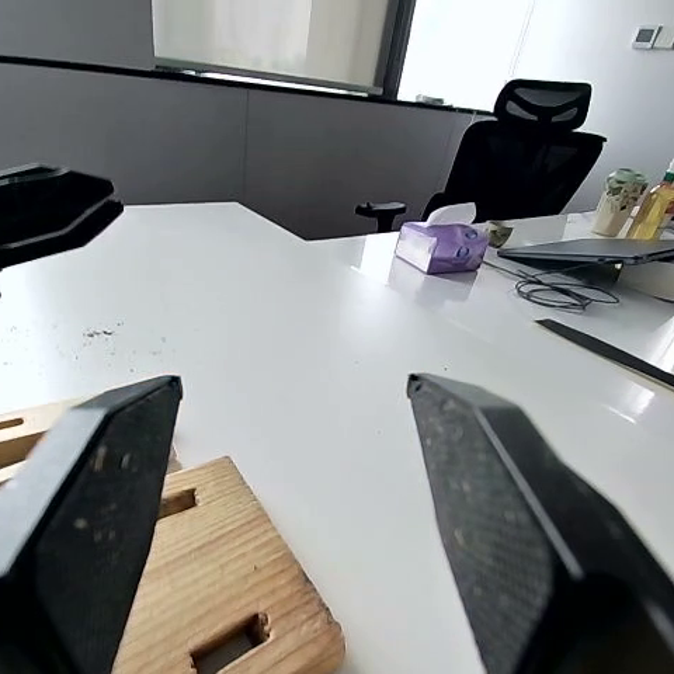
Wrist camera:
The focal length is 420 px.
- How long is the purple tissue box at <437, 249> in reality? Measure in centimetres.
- It's about 14.9 centimetres long.
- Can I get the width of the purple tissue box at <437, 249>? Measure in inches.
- Something like 3.2 inches.
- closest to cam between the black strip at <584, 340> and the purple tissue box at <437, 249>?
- The black strip is closer to the camera.
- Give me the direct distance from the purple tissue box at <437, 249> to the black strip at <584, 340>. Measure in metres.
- Looks like 0.258 metres.
